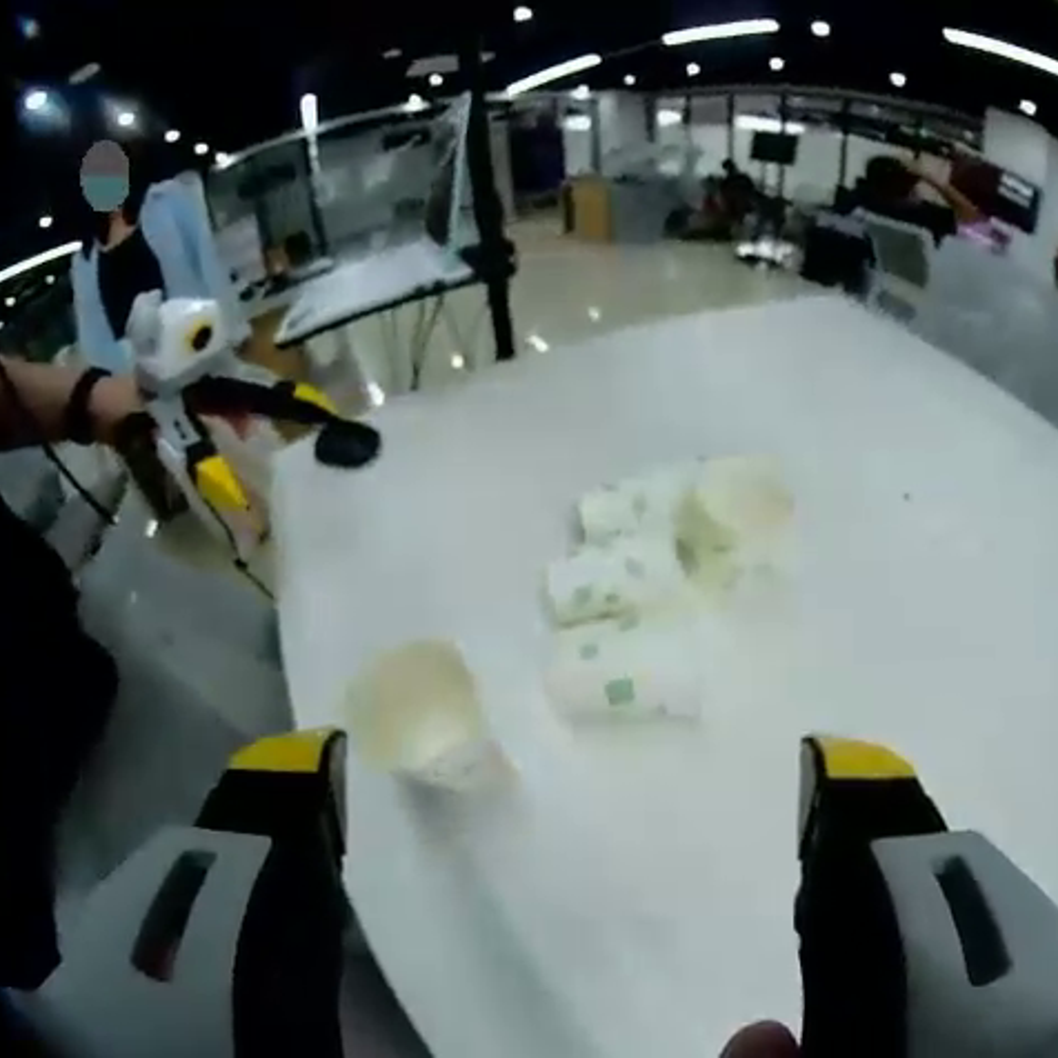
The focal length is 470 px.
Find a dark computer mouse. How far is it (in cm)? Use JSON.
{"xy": [350, 445], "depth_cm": 48.7}
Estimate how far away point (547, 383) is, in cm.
59.2
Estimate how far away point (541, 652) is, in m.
0.320
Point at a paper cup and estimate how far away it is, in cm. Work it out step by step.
Pixel: (630, 574)
Endpoints: (546, 596), (678, 565)
Apparent span = sqrt((678 - 546)^2 + (596 - 565)^2) = 136 px
Actual span: about 8.6 cm
Distance from the camera = focal length * actual span / apparent span = 470 * 8.6 / 136 = 29.7 cm
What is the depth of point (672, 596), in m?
0.284
